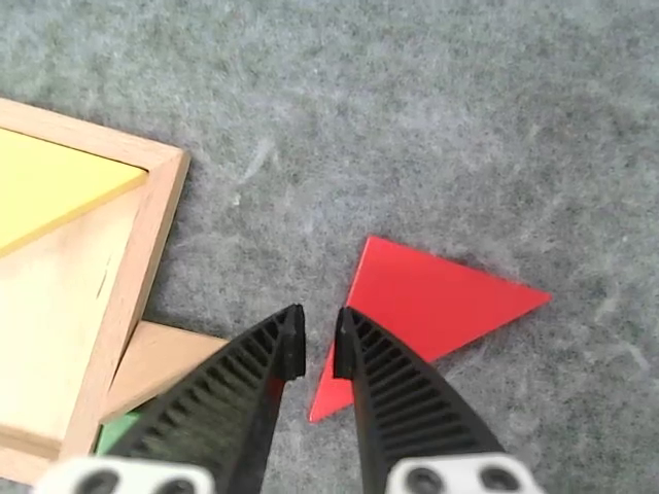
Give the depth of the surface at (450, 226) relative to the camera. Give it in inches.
6.8 in.
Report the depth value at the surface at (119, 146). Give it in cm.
16.4 cm.
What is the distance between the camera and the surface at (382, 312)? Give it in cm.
16.2 cm.
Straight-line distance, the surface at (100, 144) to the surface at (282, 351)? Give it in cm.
10.3 cm.
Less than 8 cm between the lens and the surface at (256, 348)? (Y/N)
N.
